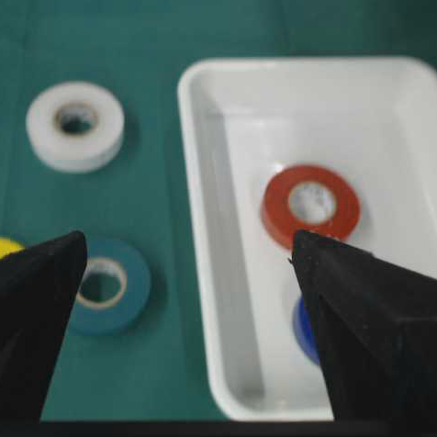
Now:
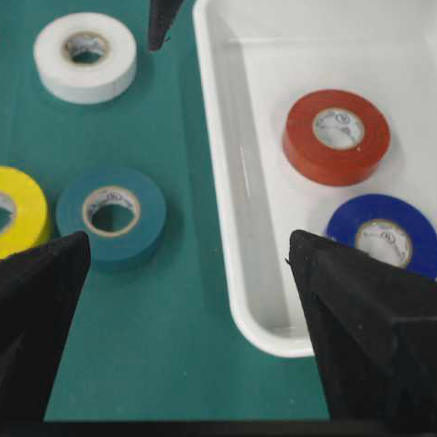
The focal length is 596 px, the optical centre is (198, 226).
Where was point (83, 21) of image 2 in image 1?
[74, 92]
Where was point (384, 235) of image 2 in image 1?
hidden
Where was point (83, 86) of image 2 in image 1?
[73, 158]
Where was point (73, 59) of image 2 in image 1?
[64, 129]
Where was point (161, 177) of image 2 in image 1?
[145, 247]
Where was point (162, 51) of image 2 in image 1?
[148, 124]
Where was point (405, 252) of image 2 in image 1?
hidden
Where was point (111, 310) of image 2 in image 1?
[97, 378]
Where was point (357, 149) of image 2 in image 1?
[329, 222]
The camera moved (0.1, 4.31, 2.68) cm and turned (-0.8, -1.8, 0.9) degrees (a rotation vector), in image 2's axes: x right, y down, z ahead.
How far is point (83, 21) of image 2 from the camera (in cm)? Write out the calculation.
In image 1: (74, 92)
Lens distortion: small
Without the rotation = (74, 92) rotated by (0.8, 1.8, -0.9) degrees = (91, 86)
Disparity in y = 86 − 21 = 65 px
Pixels from centre = 86 − 226 = -140 px
Depth = (focal length × move down − pixels from centre × move ahead) / disparity = (596 × 4.31 − (-140) × 2.68) / 65 = (2568.76 − (-375.2)) / 65 = 2943.96 / 65 = 45.3 cm
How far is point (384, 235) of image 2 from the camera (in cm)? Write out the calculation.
In image 1: hidden, so can't triangulate
Depth ≈ 38.4 cm
